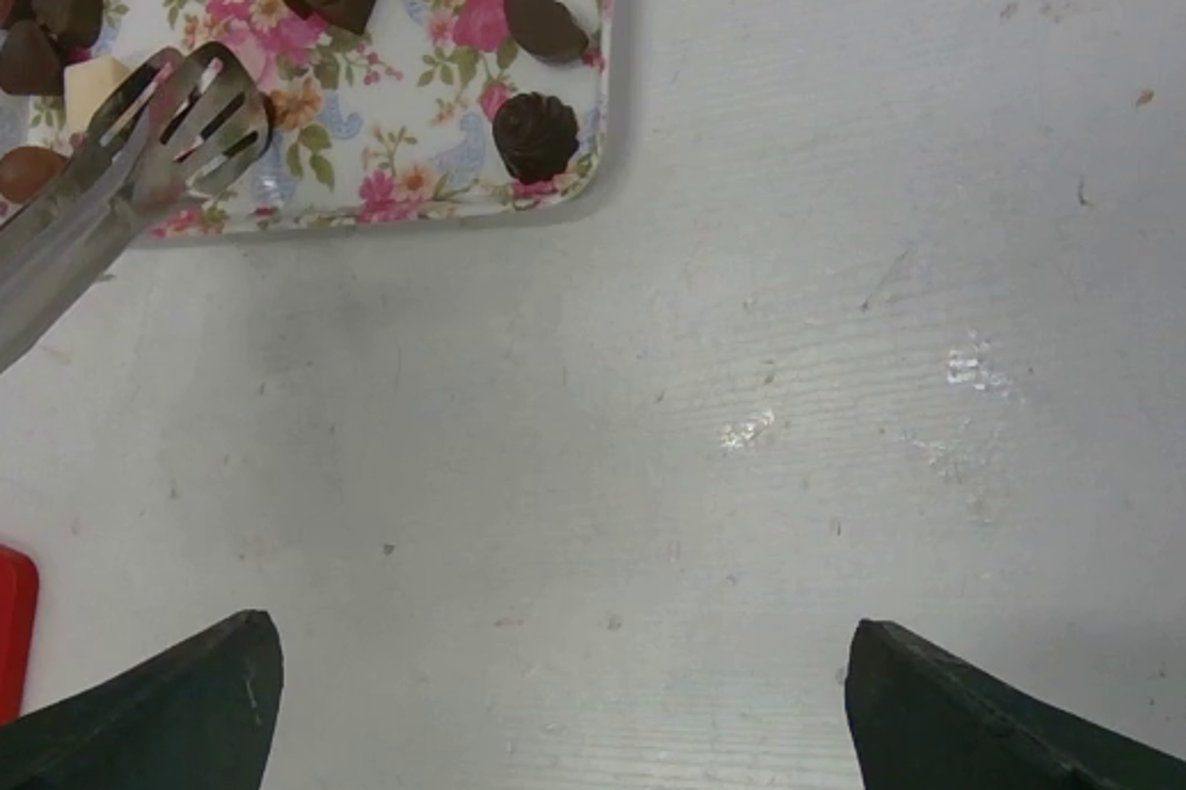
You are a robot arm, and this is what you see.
Input: What's the camera's distance to the chocolate at column 536, row 133? Measure in meters.
Output: 0.331 meters.
Input: teleop here, will the chocolate at column 536, row 133 fit between the pads at 0.05 meters open? Return a boolean.
Output: True
Input: What's the depth to the flowered tray at column 390, row 95? Measure in meters.
Output: 0.364 meters.
